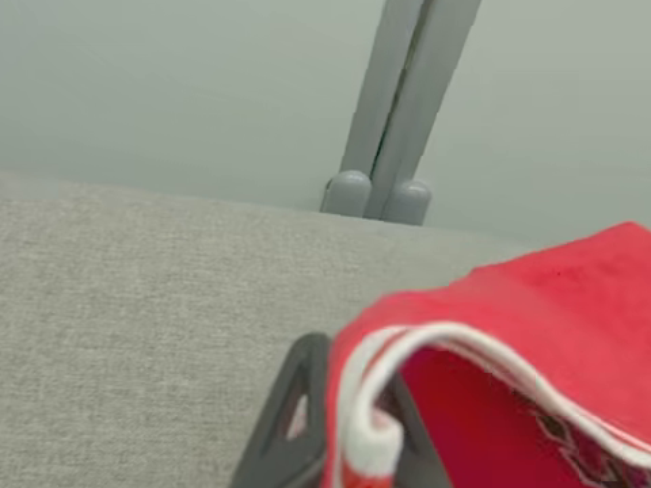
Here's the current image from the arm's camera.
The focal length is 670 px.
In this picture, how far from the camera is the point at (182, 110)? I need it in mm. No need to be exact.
580

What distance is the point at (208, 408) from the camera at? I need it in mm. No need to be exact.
211

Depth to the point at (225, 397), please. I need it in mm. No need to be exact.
216

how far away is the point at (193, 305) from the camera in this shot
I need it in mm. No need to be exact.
252

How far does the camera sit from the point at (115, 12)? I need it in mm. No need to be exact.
525

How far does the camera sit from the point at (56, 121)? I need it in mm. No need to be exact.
568

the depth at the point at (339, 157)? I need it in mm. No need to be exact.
629

